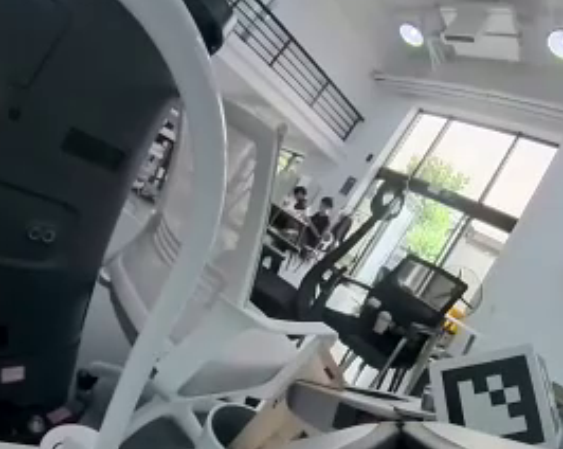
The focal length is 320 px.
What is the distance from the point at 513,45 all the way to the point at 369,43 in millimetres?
3007

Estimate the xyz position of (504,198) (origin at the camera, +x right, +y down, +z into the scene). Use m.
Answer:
(3.465, -0.526, 4.242)

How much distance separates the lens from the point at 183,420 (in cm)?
84.6

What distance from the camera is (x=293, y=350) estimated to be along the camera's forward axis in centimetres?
79.1

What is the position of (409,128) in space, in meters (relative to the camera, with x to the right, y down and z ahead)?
(2.428, -1.999, 5.971)

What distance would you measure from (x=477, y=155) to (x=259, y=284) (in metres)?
5.156

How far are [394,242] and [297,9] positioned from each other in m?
4.562

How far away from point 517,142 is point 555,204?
147.2 centimetres

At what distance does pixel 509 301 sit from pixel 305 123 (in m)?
4.719

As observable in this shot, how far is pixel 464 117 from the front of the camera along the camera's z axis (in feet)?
16.907

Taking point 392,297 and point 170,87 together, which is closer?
point 170,87

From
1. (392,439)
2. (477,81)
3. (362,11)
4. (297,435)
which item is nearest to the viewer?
(392,439)

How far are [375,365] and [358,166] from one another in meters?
5.255

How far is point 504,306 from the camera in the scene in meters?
3.485

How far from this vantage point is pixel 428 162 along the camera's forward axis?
548.3cm

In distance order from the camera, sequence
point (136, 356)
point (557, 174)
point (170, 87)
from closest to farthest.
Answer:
point (136, 356) < point (170, 87) < point (557, 174)

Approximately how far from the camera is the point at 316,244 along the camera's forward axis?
461.5cm

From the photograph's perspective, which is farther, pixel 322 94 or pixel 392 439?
pixel 322 94

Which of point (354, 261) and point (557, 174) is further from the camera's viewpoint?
point (354, 261)

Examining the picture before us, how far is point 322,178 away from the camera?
655.6cm

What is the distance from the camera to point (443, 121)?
553.8 cm

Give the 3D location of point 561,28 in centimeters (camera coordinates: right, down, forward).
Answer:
(340.7, -286.6, 288.4)

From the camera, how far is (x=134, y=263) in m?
0.809
